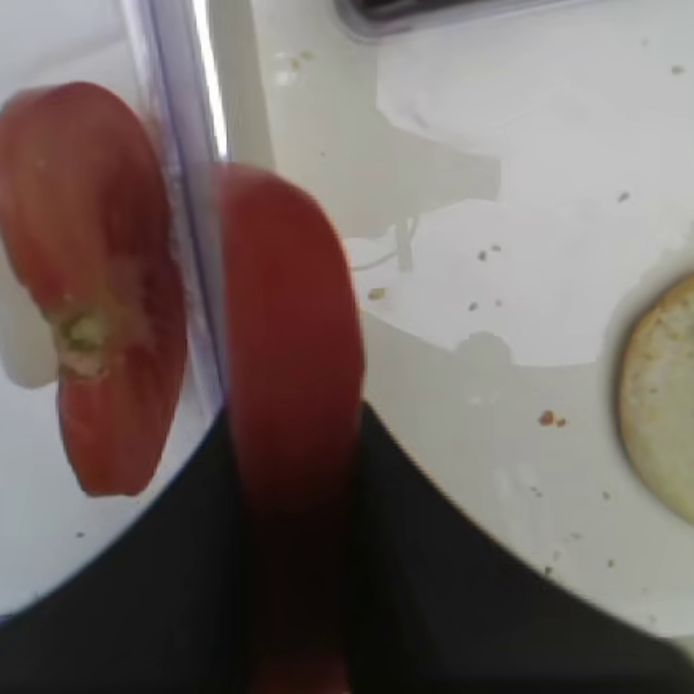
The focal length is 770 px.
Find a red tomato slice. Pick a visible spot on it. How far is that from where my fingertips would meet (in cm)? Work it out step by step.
Where the fingertips would meet: at (300, 455), depth ≈ 12.1 cm
Red tomato slice: at (78, 194), depth ≈ 16.2 cm
Ahead = object depth - fingertip depth = 16.2 - 12.1 = 4.1 cm
Right of the fingertips ≈ -4.6 cm
Down from the fingertips ≈ -4.5 cm
Total distance = sqrt(ahead^2 + right^2 + down^2) = sqrt(4.1^2 + (-4.6)^2 + (-4.5)^2) = 7.6 cm
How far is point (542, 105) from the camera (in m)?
0.20
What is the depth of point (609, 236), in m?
0.21
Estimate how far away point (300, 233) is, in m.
0.10
